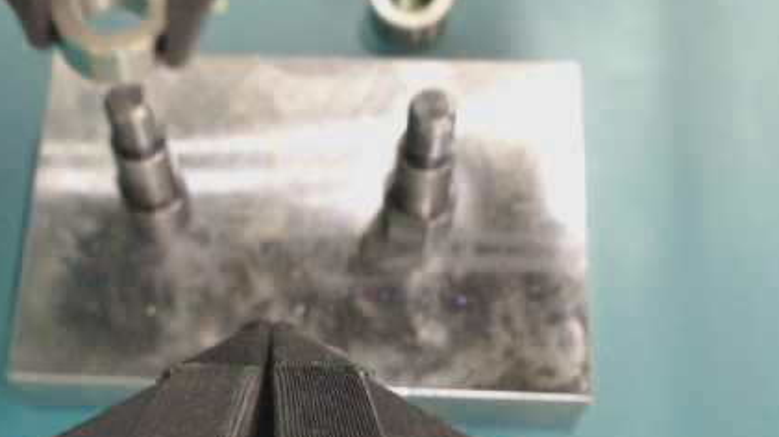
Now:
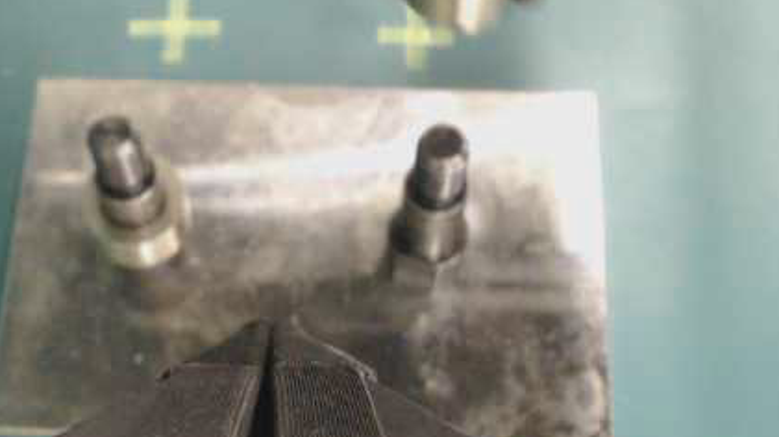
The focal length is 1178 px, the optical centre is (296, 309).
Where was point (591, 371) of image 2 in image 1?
[572, 320]
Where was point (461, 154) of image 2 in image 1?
[449, 116]
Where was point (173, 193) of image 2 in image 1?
[181, 157]
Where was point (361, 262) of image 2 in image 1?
[358, 219]
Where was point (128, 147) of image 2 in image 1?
[141, 111]
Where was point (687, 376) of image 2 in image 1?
[664, 327]
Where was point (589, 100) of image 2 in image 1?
[572, 70]
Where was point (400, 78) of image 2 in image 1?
[395, 49]
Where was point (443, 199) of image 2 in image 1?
[433, 158]
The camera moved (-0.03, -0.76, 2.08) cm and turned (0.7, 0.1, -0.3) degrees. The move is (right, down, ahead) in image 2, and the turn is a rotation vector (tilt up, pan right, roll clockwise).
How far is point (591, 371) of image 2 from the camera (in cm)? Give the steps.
Match in image 1: (572, 320)
Lens distortion: small
Without the rotation = (572, 320) rotated by (-0.7, -0.1, 0.3) degrees = (570, 336)
Disparity in y = 336 - 371 = -35 px
Pixels from centre = 336 - 309 = 27 px
Depth = (focal length * move down - pixels from centre * move ahead) / disparity = (1178 * (-0.76) - 27 * 2.08) / (-35) = (-895.28 - 56.16) / (-35) = -951.44 / (-35) = 27.2 cm
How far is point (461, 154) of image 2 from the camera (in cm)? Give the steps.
Match in image 1: (449, 116)
Lens distortion: small
Without the rotation = (449, 116) rotated by (-0.7, -0.1, 0.3) degrees = (448, 132)
Disparity in y = 132 - 154 = -22 px
Pixels from centre = 132 - 309 = -177 px
Depth = (focal length * move down - pixels from centre * move ahead) / disparity = (1178 * (-0.76) - (-177) * 2.08) / (-22) = (-895.28 - (-368.16)) / (-22) = -527.12 / (-22) = 24.0 cm
